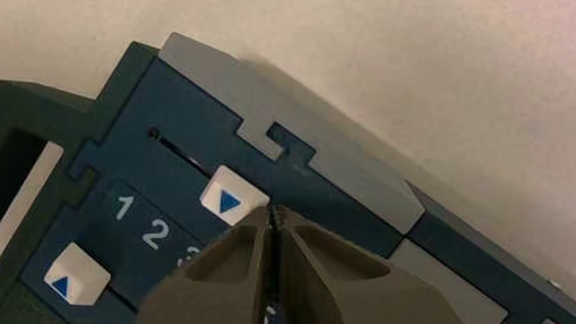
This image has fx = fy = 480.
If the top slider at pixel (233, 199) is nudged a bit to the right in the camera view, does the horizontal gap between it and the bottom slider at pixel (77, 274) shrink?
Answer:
no
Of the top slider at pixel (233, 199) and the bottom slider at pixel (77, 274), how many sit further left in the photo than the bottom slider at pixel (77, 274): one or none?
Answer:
none
